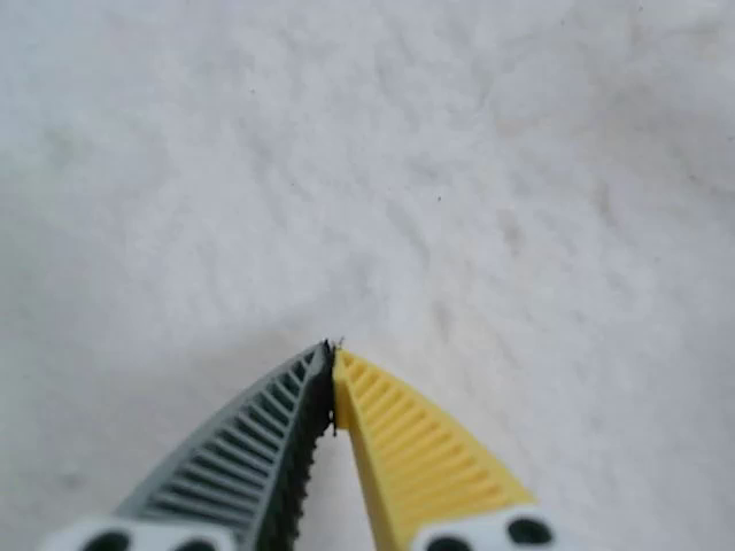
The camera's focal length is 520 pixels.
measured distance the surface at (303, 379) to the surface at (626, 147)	0.115 meters
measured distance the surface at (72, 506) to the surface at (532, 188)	0.161 meters
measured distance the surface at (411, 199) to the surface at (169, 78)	0.088 meters
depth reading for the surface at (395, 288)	0.150 meters
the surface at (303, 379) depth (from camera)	0.119 meters
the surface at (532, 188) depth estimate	0.154 meters
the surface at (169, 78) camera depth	0.167 meters
